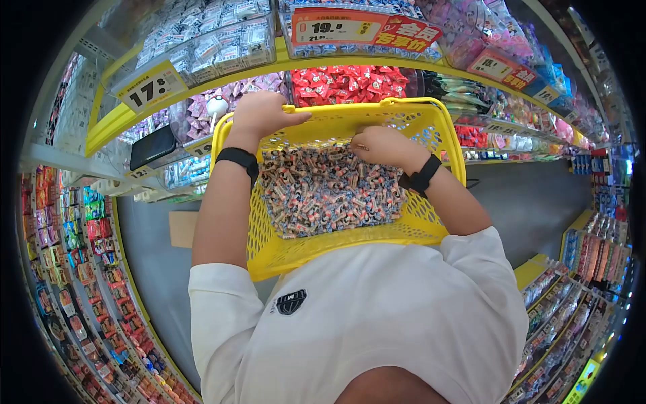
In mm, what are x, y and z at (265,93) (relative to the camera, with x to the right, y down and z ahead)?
(-111, -198, 298)

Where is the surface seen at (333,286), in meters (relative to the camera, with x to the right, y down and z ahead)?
(0.004, 0.087, 0.223)

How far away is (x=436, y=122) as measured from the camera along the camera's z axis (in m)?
0.383

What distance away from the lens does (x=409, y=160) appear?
336mm

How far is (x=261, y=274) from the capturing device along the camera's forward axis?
1.111ft

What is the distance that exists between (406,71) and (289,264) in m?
0.477

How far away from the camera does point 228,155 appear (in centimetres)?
27.0

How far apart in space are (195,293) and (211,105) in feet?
1.119

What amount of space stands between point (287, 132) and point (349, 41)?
24.9 centimetres

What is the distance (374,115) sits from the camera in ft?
1.242

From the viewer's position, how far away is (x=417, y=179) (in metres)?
0.342

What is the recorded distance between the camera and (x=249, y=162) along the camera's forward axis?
0.283 meters

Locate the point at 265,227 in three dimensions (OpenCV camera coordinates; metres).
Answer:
(-0.168, 0.044, 0.512)

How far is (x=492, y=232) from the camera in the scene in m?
0.267

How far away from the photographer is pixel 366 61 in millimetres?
247
